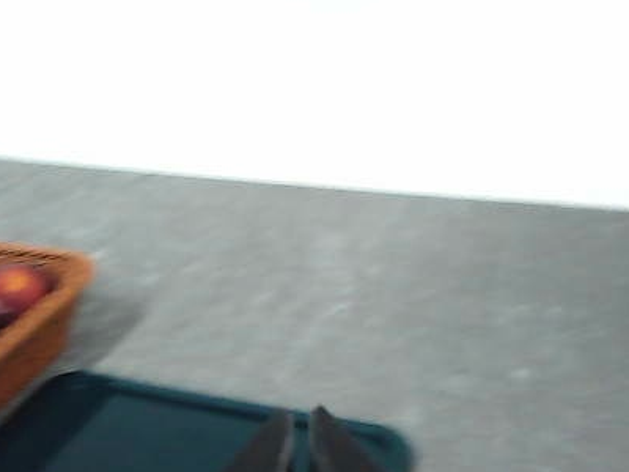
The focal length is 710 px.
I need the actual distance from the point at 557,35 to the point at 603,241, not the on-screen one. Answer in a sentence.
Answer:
The direct distance between the point at 557,35 and the point at 603,241 works out to 19.0cm.
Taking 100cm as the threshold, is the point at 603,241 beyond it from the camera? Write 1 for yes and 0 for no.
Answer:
0
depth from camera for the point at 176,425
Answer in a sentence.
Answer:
The estimated depth of the point at 176,425 from the camera is 46.1cm.
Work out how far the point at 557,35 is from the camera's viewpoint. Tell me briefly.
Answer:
From the lens, the point at 557,35 is about 65.3cm away.
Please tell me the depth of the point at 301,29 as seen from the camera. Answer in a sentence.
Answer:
In this image, the depth of the point at 301,29 is roughly 73.0cm.
